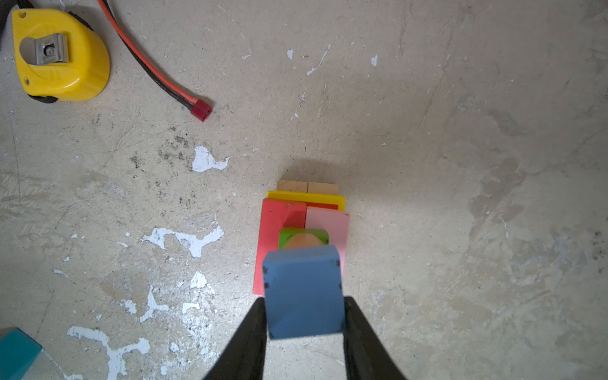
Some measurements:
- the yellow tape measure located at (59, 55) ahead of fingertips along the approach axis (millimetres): 116
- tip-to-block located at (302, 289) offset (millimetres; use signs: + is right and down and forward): [1, -20, -5]
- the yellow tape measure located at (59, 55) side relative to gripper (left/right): left
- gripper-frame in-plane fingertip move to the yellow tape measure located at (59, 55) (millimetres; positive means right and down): [-171, -98]
